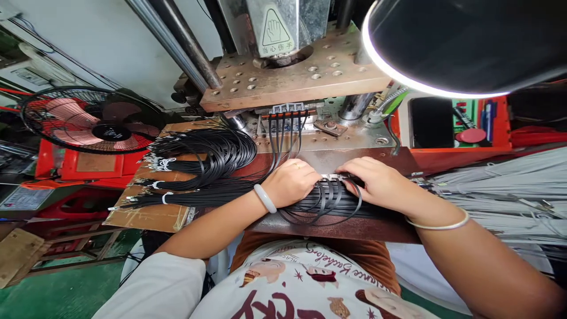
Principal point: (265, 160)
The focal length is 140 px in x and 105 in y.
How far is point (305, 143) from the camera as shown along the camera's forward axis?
0.356 m

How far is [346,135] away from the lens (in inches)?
13.39

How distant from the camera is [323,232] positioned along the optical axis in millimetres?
249

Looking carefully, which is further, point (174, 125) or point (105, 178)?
point (105, 178)

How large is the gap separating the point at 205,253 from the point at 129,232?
5.735 feet

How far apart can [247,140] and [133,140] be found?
571mm

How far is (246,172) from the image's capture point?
339 mm

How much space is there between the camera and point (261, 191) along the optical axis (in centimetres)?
23.0

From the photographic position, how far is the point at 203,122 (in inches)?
18.09

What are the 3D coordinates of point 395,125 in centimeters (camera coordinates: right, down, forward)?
(31.5, -11.3, 33.6)

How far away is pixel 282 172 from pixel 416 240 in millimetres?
259

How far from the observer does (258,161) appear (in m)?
0.352

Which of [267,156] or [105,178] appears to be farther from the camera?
[105,178]

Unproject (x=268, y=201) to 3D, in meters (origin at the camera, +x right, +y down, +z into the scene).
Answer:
(0.006, 0.084, 0.221)

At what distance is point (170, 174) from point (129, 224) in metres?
0.172

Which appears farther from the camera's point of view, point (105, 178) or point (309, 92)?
point (105, 178)

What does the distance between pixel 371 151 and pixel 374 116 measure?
114 millimetres

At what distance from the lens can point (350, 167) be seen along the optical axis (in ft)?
0.764

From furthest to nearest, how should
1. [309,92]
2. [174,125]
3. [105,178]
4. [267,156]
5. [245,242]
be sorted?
[105,178] → [174,125] → [245,242] → [267,156] → [309,92]

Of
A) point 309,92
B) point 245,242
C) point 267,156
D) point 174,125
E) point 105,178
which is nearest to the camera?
point 309,92

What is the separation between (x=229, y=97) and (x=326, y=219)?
319 millimetres

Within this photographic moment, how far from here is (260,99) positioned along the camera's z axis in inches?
7.76

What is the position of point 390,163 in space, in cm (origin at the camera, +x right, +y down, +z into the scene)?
(25.7, 0.7, 28.4)
